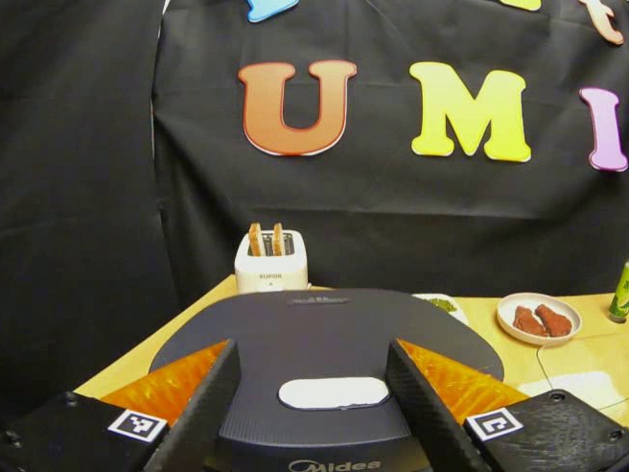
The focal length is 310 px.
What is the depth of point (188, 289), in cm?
84.9
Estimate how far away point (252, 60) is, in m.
0.691
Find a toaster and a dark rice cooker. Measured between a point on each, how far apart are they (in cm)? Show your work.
Toaster: at (270, 261), depth ~ 45.5 cm
Dark rice cooker: at (324, 449), depth ~ 8.8 cm
Gap in the image plane ~ 8.5 cm
Depth gap = 45.5 - 8.8 = 36.7 cm
Straight-line distance = sqrt(gap in the image plane**2 + depth gap**2) = sqrt(8.5**2 + 36.7**2) = 37.7 cm
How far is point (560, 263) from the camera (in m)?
0.655
